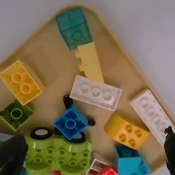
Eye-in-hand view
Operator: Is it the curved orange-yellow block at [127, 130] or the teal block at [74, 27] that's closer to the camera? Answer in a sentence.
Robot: Weighing the curved orange-yellow block at [127, 130] against the teal block at [74, 27] for camera distance, the nearer is the teal block.
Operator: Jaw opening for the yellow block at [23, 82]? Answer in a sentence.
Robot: A gripper closing on the yellow block at [23, 82] needs an opening of about 0.049 m.
